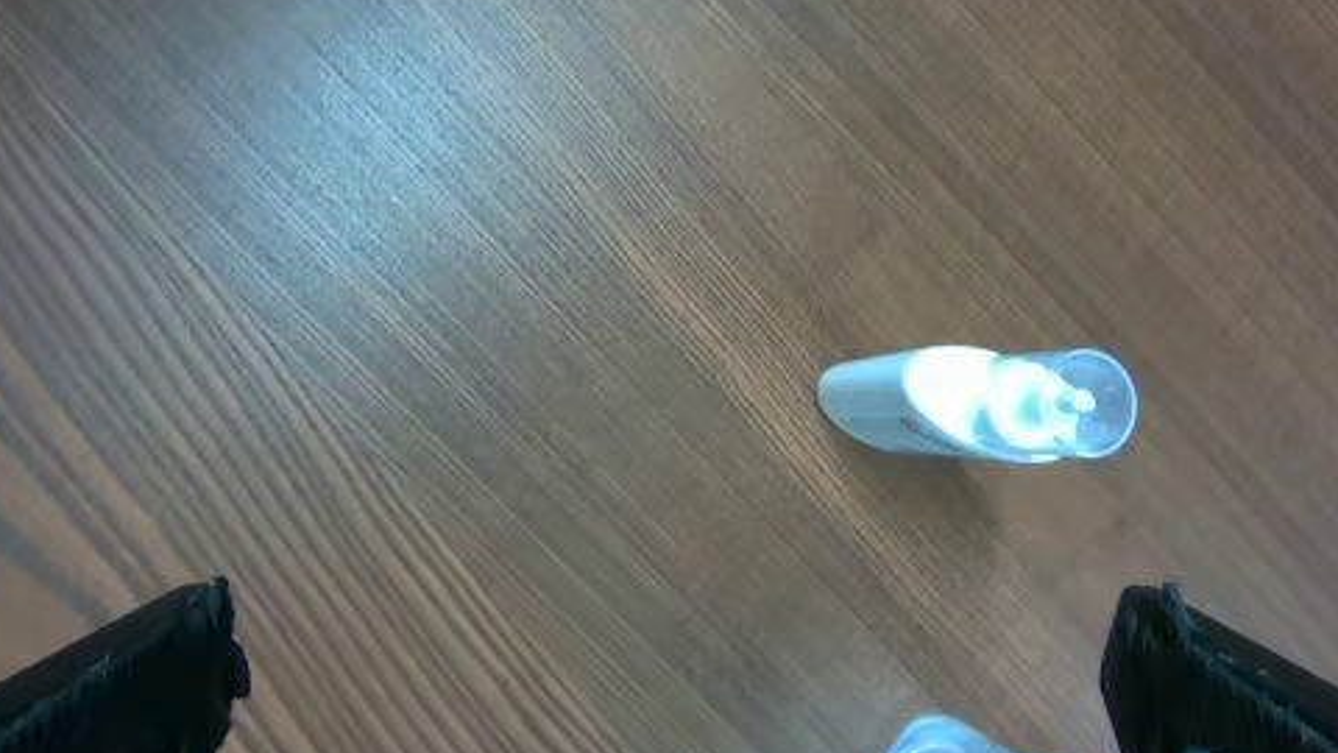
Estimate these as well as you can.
Could a parallel gripper set to 2 cm close around the white bottle seen at (949, 397)? Write 1 for yes and 0 for no.
0

Depth reading at the white bottle seen at (949, 397) in centimetres? Round it.
Approximately 28 cm

